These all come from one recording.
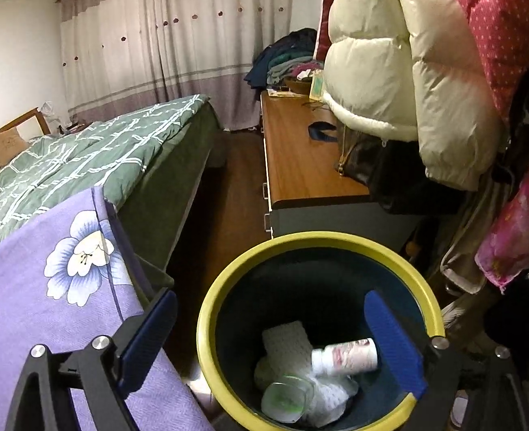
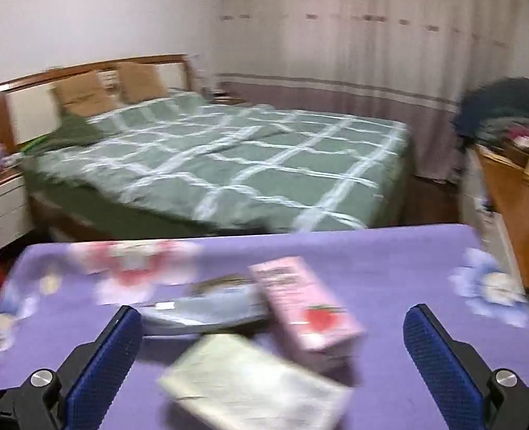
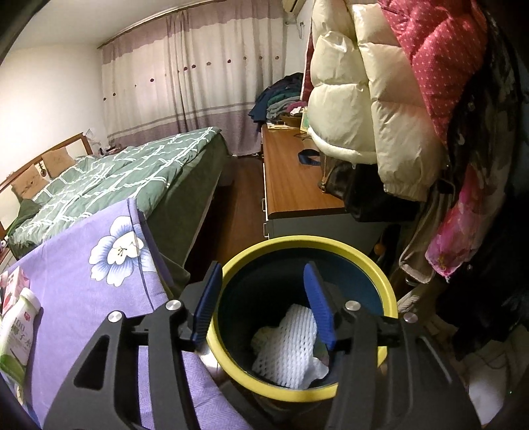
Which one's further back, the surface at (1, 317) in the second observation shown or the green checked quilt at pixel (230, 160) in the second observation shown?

green checked quilt at pixel (230, 160) in the second observation shown

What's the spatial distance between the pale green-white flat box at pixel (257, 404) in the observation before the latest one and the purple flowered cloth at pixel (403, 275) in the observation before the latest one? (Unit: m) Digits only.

0.243

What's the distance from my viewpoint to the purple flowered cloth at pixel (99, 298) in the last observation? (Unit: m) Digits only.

0.169

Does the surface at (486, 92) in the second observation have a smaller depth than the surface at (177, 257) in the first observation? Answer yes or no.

no

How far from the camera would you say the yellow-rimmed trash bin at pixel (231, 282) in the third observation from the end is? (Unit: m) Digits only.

0.251

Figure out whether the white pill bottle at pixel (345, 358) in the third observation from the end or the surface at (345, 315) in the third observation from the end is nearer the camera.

white pill bottle at pixel (345, 358) in the third observation from the end

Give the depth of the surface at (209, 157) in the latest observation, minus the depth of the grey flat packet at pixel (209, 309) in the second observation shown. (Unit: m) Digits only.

1.254

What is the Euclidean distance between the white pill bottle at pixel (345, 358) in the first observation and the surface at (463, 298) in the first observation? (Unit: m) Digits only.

0.218

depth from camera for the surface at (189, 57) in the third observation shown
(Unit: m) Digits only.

2.044

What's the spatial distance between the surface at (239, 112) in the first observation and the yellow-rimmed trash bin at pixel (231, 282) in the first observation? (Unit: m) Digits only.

2.716

